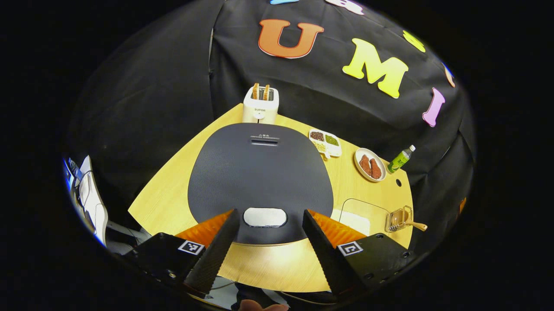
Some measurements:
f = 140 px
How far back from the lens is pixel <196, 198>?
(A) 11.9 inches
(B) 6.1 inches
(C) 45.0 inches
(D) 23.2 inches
(B) 6.1 inches
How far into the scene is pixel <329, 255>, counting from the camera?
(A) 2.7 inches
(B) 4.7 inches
(A) 2.7 inches
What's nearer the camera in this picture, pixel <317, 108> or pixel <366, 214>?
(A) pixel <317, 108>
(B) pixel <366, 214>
(B) pixel <366, 214>
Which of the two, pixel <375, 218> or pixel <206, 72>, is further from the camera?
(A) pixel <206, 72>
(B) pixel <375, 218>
(A) pixel <206, 72>
